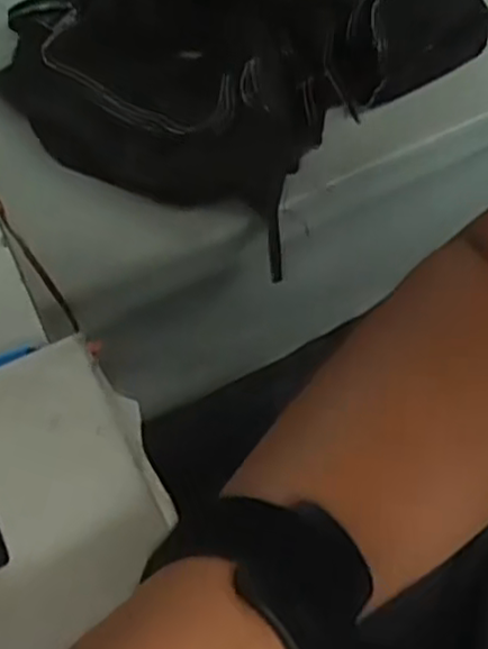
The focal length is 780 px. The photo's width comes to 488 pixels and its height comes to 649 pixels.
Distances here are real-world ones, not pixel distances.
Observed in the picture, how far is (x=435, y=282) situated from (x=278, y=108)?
36.5cm

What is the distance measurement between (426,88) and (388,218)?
0.133 meters

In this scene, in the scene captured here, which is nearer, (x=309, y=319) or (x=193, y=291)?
(x=193, y=291)

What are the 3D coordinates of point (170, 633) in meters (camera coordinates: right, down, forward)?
(-0.017, 0.073, 0.188)

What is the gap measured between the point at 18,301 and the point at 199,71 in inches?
13.63

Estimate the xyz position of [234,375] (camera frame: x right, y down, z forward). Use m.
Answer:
(-0.011, 0.058, 0.900)

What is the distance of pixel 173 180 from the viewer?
663 millimetres

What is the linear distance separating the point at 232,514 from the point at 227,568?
2.2 centimetres

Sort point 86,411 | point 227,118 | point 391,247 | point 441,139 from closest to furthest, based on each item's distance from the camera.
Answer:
point 86,411 < point 227,118 < point 441,139 < point 391,247

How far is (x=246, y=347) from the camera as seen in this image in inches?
33.98

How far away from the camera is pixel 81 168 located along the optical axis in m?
0.697

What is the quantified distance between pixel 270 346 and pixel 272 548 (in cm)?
67.8

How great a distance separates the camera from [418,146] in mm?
706

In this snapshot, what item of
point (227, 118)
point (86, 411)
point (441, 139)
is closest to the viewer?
point (86, 411)

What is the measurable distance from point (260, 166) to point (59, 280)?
194mm

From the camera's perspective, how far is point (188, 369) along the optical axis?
2.773 ft

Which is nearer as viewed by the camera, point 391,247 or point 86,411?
point 86,411

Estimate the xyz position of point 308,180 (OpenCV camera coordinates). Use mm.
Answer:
(56, -125, 667)

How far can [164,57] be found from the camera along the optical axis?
696mm

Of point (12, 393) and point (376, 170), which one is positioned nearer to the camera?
point (12, 393)

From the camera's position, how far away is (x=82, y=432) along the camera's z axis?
0.337 meters

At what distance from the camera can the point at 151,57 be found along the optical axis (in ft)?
2.280

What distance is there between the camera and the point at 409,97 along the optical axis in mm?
718
